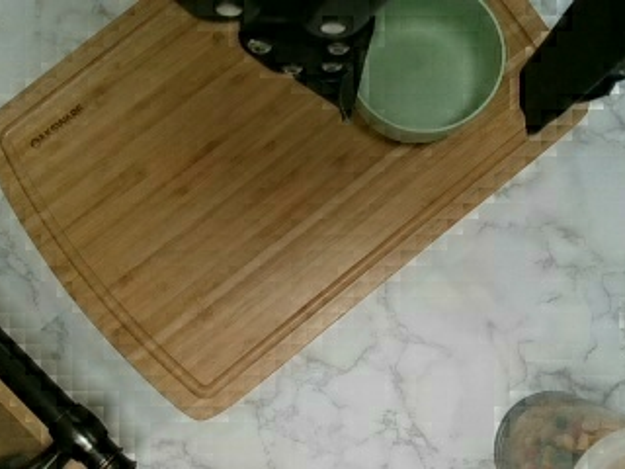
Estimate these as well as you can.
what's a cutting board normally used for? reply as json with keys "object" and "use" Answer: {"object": "cutting board", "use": "chopping and slicing food on"}
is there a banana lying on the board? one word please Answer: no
From the camera, how far is point (528,212), in cm? Tell me briefly. Answer: Its depth is about 49.2 centimetres.
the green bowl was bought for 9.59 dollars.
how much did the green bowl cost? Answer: 9.59 dollars
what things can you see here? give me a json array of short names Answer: ["wooden cutting board", "green bowl", "marble-look countertop", "black gripper", "clear container with something in it", "black rod-like object"]
